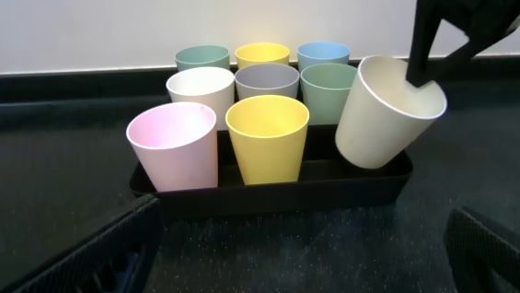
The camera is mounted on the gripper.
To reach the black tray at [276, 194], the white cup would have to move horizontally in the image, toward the left.
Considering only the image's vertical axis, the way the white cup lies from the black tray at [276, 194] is up.
